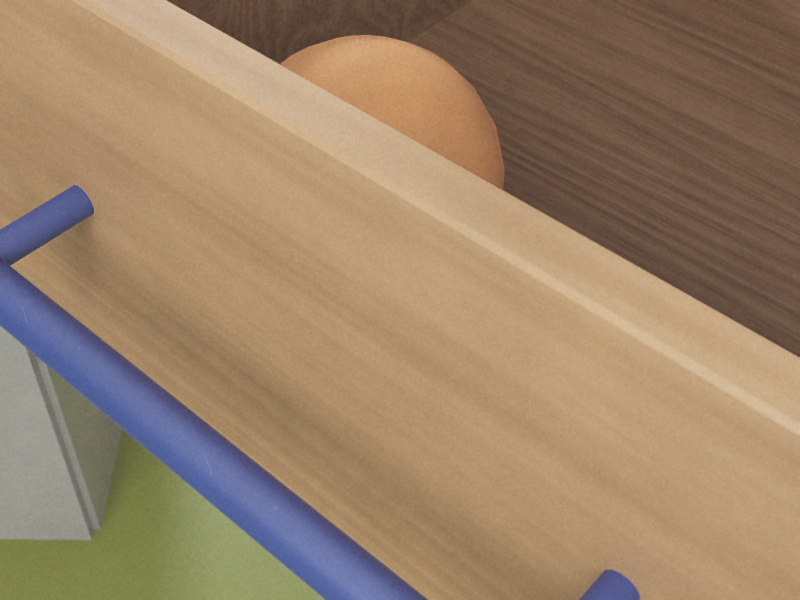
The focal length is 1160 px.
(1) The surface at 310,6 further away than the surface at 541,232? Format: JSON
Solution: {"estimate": true}
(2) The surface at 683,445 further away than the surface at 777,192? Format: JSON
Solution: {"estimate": false}
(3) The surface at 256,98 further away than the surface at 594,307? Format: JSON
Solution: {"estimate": true}
